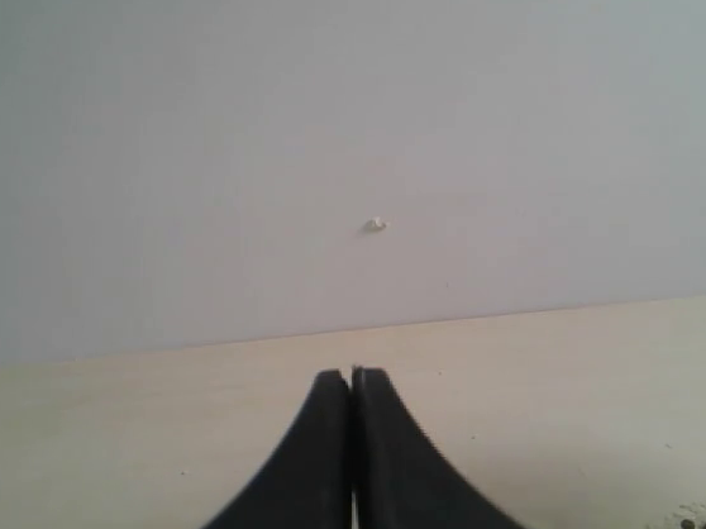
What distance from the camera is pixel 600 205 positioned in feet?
2.355

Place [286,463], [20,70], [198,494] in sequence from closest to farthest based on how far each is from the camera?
[286,463], [198,494], [20,70]

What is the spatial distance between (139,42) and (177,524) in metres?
0.413

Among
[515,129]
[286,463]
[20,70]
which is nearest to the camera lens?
[286,463]

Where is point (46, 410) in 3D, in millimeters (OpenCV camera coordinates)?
(-290, 138, 593)

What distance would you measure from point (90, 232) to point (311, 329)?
10.22 inches

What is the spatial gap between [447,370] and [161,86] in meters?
0.394

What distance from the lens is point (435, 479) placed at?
0.079 meters

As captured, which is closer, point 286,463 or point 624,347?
point 286,463

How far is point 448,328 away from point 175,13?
441 millimetres

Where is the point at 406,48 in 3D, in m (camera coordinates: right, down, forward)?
(0.053, -0.213, 0.612)

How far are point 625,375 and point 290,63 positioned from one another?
44.3cm

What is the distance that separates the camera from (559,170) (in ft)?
2.270

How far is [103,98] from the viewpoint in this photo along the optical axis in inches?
22.97

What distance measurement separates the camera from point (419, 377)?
0.624 meters

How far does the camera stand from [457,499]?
0.245ft

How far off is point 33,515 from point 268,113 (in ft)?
1.299

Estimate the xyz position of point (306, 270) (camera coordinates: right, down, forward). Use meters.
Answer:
(-0.051, 0.006, 0.688)

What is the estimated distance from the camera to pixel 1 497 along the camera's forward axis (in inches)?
18.77

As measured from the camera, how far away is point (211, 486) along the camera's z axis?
0.479 m

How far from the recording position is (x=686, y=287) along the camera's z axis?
78.2 cm

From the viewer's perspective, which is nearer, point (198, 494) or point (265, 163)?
point (198, 494)

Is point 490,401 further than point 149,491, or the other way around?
point 490,401
